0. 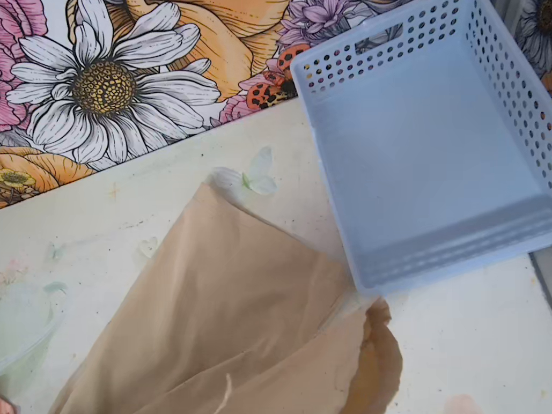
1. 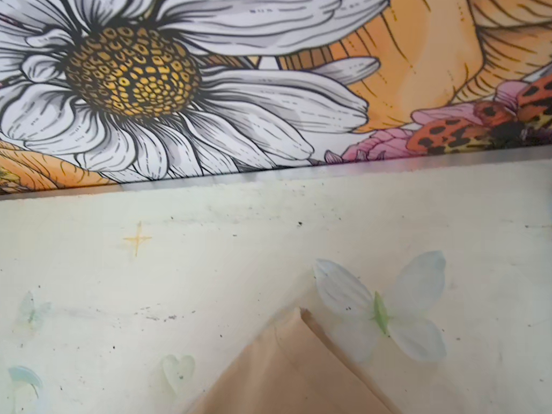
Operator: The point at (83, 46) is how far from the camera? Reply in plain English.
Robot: About 23.9 cm.
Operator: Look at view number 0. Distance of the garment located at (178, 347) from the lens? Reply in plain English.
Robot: Approximately 50.1 cm.
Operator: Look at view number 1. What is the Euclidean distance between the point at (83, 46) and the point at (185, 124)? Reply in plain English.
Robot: About 8.7 cm apart.
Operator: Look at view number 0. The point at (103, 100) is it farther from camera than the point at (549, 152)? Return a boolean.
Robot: true
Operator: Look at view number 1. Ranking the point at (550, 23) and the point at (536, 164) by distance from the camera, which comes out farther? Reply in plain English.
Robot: The point at (536, 164) is more distant.
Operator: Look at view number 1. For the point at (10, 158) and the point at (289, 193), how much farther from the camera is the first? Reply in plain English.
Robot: 5.6 cm more distance.
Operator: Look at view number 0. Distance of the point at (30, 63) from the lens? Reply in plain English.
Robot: It's 52.0 cm away.
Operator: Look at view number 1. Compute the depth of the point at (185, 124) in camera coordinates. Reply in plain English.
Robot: Somewhere near 30.9 cm.
